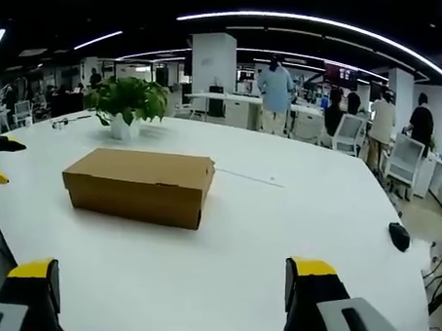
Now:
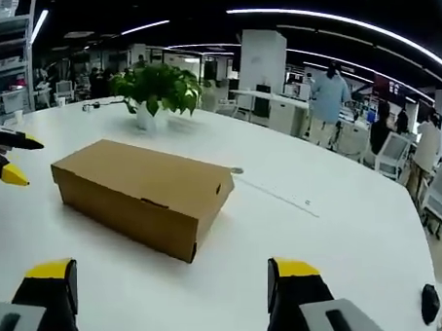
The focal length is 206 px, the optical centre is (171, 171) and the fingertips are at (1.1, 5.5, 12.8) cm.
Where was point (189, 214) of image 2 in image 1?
[195, 187]
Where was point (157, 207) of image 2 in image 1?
[168, 187]
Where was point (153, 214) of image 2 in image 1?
[162, 195]
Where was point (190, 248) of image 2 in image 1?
[195, 217]
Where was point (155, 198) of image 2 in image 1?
[165, 181]
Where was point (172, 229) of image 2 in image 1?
[180, 204]
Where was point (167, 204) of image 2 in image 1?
[177, 184]
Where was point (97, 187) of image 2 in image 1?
[113, 182]
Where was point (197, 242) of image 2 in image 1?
[201, 211]
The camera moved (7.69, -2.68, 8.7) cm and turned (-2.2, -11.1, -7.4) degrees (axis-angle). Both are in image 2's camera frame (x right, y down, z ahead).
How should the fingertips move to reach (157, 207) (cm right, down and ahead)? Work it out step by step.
Same point in image 1: (168, 187)
Lens distortion: small
Corrected for the turn = (168, 187) rotated by (2.2, 11.1, 7.4) degrees = (207, 181)
Shift in x = 207 - 157 = 50 px
Pixels from centre = 207 - 171 = 36 px
Depth = (focal length * move right - pixels from centre * move ahead) / shift = (206 * 7.69 - 36 * 8.7) / 50 = (1584.14 - 313.2) / 50 = 1270.94 / 50 = 25.4 cm
Right of the camera: about -1.8 cm
Down from the camera: about 4.6 cm
Offset = (right, down, depth) - fingertips = (-1.8, 4.6, 25.4) - (1.1, 5.5, 12.8) = (-2.9, -0.9, 12.6) cm
Between the fingers? no
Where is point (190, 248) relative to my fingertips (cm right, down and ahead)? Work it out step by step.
Same point in image 1: (195, 217)
Lens distortion: small
Corrected for the turn = (195, 217) rotated by (2.2, 11.1, 7.4) degrees = (230, 216)
Shift in x = 230 - 190 = 40 px
Pixels from centre = 230 - 171 = 59 px
Depth = (focal length * move right - pixels from centre * move ahead) / shift = (206 * 7.69 - 59 * 8.7) / 40 = (1584.14 - 513.3) / 40 = 1070.84 / 40 = 26.8 cm
Right of the camera: about 2.6 cm
Down from the camera: about 10.7 cm
Offset = (right, down, depth) - fingertips = (2.6, 10.7, 26.8) - (1.1, 5.5, 12.8) = (1.5, 5.2, 14.0) cm
Between the fingers? no
